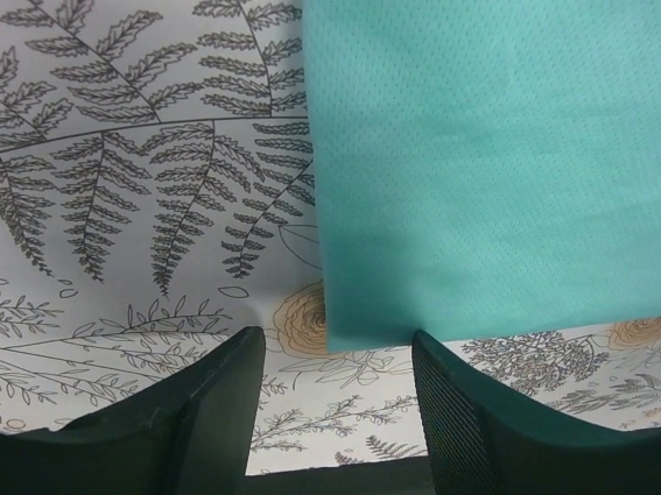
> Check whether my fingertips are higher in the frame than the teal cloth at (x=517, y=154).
No.
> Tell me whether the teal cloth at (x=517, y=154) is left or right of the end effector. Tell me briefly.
Hmm, right.
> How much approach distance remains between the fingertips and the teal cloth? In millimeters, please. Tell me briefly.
Still 8 millimetres.
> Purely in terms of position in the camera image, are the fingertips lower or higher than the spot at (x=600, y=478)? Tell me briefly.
The fingertips are higher in the camera image.
